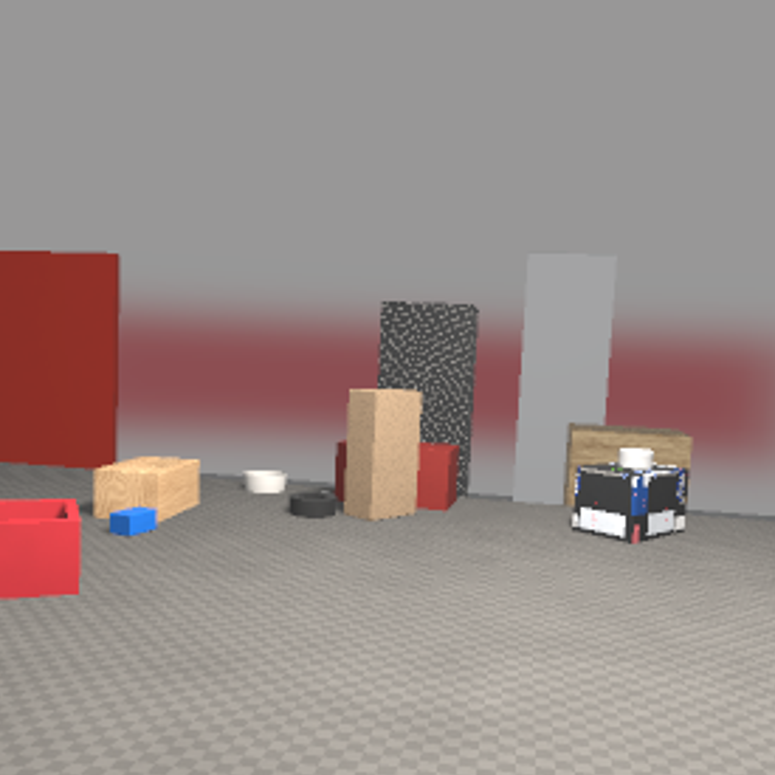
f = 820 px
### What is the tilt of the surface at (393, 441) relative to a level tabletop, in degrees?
90

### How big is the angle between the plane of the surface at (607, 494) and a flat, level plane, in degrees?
90

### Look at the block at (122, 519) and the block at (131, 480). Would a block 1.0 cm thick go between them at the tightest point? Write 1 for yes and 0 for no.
1

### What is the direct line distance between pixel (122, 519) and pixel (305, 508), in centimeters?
19.6

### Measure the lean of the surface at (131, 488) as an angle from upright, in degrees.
1

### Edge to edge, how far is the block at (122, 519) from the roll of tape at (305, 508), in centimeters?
15.2

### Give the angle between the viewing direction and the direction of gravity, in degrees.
87

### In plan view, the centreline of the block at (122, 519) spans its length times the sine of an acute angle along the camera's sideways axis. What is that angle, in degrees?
23

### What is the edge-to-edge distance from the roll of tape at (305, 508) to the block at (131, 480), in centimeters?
10.5

